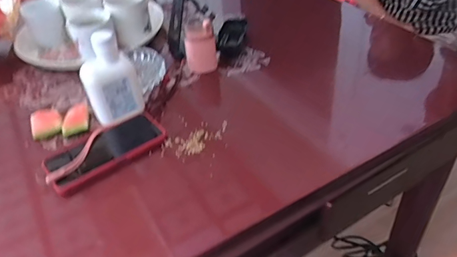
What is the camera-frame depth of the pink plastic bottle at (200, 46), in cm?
67.9
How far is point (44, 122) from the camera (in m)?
0.582
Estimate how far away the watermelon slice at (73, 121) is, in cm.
59.5
